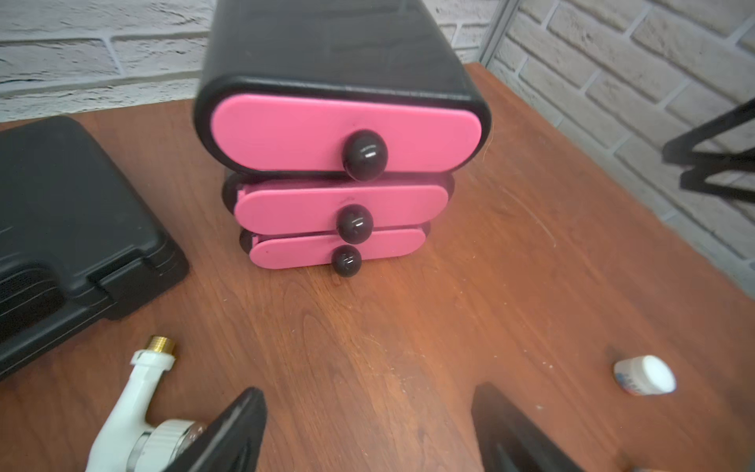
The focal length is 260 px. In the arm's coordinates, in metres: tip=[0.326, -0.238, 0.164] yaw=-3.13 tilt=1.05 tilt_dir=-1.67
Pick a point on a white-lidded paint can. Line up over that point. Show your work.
White-lidded paint can: at (645, 381)
Going straight down, the gripper lands at: (336, 409)
Error right in the picture ≈ 0.305 m
Error up in the picture ≈ 0.022 m
Picture right, in the arm's axes = (cos(yaw), sin(yaw)) = (cos(-3.13), sin(-3.13)) = (-1.000, -0.012)
Picture up, in the arm's axes = (-sin(yaw), cos(yaw)) = (0.012, -1.000)
Move = error right × picture right + error up × picture up = 0.305 × (-1.000, -0.012) + 0.022 × (0.012, -1.000) = (-0.305, -0.026) m
Goal = tip + move = (0.326, -0.238) + (-0.305, -0.026) = (0.021, -0.264) m
Distance to move = √((-0.305)² + (-0.026)²) = 0.306 m
Lined up before moving (within 0.02 m)? 0.306 ≥ 0.02, so no
